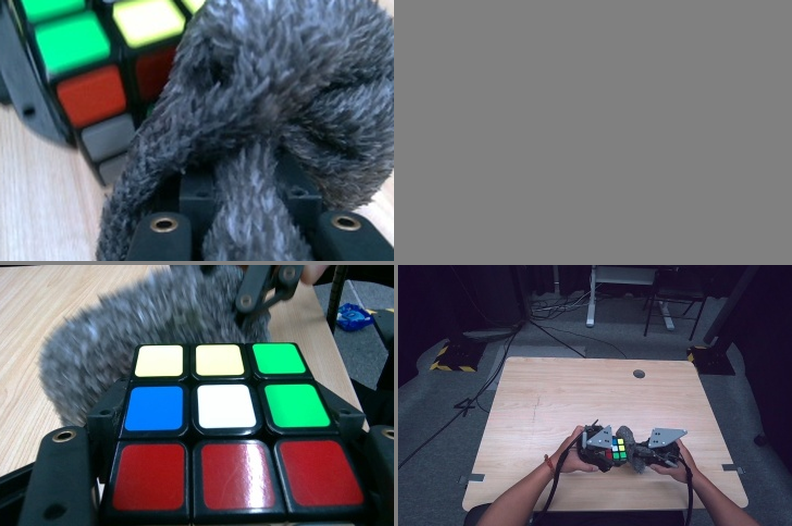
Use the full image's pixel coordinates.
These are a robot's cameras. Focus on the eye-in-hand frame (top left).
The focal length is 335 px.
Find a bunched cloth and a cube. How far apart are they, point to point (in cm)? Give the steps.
Bunched cloth: at (289, 101), depth ≈ 7.2 cm
Cube: at (89, 48), depth ≈ 7.7 cm
Offset in the image plane ≈ 4.7 cm
Depth offset = 7.7 − 7.2 = 0.5 cm
Straight-line distance = √(offset in the image plane² + depth offset²) = √(4.7² + 0.5²) = 4.7 cm
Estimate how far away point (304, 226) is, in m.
0.075
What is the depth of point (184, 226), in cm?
6.9
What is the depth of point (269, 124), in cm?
7.6
